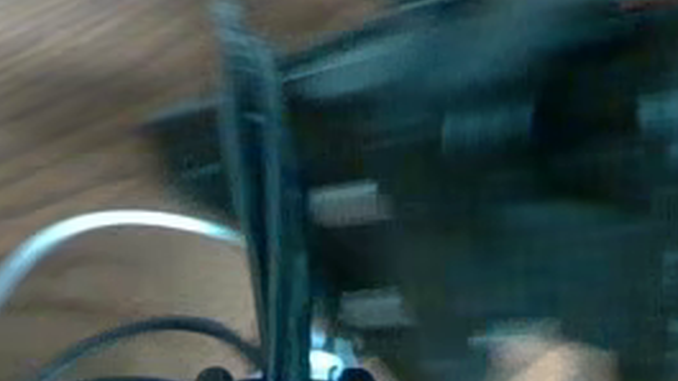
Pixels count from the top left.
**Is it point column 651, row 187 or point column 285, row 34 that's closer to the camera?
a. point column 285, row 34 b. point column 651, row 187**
b. point column 651, row 187

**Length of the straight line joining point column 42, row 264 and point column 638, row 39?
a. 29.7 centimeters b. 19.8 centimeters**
a. 29.7 centimeters

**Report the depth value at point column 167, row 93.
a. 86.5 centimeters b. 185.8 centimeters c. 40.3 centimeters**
c. 40.3 centimeters

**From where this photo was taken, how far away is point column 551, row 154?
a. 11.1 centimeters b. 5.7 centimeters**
a. 11.1 centimeters

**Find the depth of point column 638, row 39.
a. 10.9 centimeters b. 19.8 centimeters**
a. 10.9 centimeters

